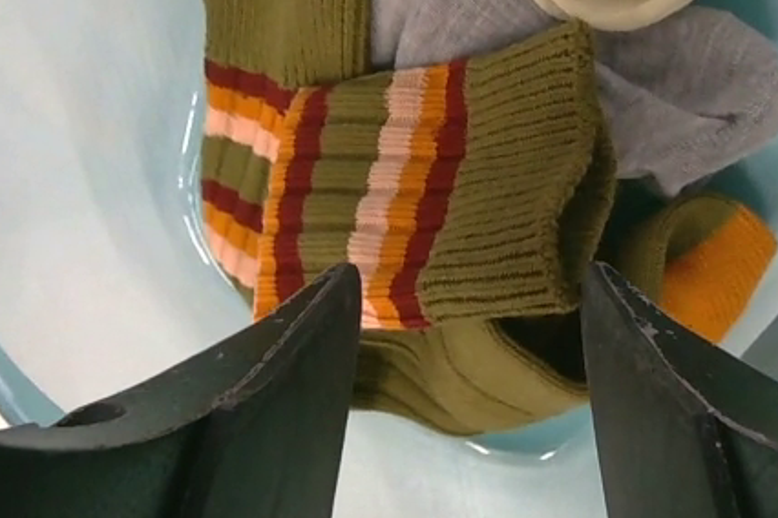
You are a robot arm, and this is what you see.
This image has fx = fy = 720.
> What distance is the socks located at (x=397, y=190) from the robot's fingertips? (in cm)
Around 5 centimeters, I'd say.
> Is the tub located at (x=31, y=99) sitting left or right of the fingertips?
For the tub located at (x=31, y=99), it's left.
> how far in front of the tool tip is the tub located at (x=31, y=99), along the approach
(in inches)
6 inches.
